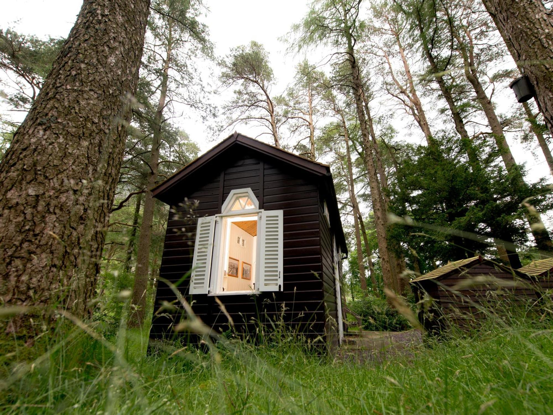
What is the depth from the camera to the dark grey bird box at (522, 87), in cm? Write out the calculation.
Edges: (516, 78), (528, 99)
Physical size across the line of sight ≈ 27.2 cm
Size in the image = sqrt((528 - 516)^2 + (99 - 78)^2) = 24 px
Focal length ≈ 270 px
Depth = focal length * physical size / size in the image = 270 * 27.2 / 24 = 306.0 cm
